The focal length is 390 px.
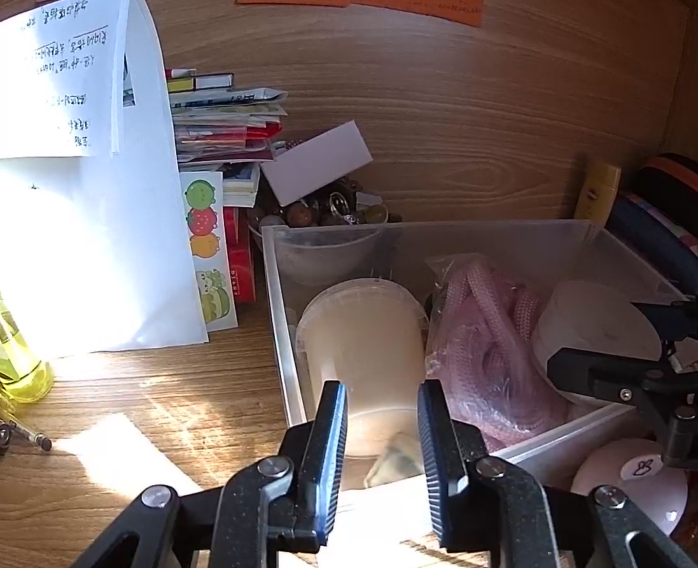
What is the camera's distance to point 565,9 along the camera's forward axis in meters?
0.275

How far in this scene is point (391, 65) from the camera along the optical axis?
0.294 metres

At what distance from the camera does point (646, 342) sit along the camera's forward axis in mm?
138

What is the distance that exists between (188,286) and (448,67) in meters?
0.277

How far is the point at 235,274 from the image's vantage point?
0.249 meters

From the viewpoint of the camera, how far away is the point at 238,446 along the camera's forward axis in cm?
18.8

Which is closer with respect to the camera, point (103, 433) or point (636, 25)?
point (103, 433)

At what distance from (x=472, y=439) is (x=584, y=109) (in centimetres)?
41.8

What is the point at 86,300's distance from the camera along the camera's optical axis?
0.684 ft

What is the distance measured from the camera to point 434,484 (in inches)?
3.11

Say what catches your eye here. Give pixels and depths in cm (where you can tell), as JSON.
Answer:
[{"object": "bagged pink rope", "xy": [485, 346]}, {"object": "cream lidded tub", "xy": [361, 341], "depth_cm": 17.0}]

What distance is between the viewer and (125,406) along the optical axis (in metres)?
0.200

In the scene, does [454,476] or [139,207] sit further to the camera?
[139,207]

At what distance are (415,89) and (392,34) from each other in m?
0.055

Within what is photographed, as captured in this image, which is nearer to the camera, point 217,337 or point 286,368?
point 286,368

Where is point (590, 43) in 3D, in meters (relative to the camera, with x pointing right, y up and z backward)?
(0.249, 0.261, -0.300)

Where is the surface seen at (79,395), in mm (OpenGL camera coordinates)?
(-175, -69, -201)

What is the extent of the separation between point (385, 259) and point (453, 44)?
212 millimetres
